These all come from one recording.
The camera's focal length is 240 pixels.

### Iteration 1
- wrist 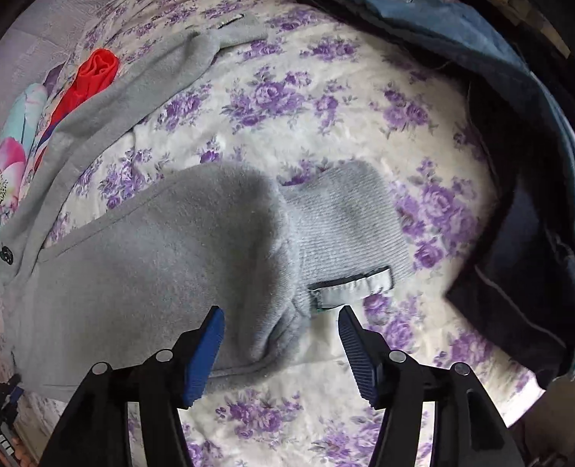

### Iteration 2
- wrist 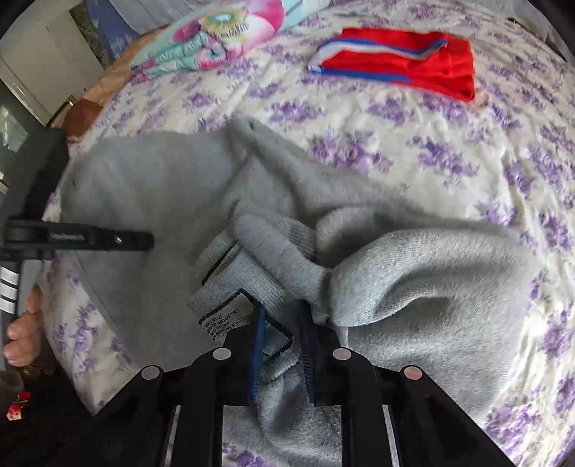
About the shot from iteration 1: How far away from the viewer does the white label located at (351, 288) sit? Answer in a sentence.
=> The z-distance from the camera to the white label located at (351, 288) is 12.4 centimetres.
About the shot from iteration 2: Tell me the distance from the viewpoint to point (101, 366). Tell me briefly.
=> The depth of point (101, 366) is 15.0 centimetres.
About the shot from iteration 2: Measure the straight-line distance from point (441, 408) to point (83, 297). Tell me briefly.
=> Straight-line distance, point (441, 408) to point (83, 297): 31.5 centimetres.
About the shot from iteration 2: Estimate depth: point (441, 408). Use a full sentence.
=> The distance from the camera to point (441, 408) comes out to 4.4 centimetres.
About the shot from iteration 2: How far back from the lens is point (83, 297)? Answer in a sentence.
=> Relative to the camera, point (83, 297) sits at a depth of 18.7 centimetres.
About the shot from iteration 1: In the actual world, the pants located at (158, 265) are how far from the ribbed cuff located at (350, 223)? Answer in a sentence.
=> The distance of the pants located at (158, 265) from the ribbed cuff located at (350, 223) is about 13.1 centimetres.
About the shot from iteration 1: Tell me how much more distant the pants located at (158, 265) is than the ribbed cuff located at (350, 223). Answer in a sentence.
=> Behind the ribbed cuff located at (350, 223), at a greater camera distance, sits the pants located at (158, 265), by 2.2 centimetres.
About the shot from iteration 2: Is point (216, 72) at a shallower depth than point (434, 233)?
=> no
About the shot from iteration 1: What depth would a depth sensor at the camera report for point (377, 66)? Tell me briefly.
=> The image puts point (377, 66) at a depth of 16.5 centimetres.
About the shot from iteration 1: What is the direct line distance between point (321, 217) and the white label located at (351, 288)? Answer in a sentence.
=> The distance separating point (321, 217) and the white label located at (351, 288) is roughly 4.3 centimetres.
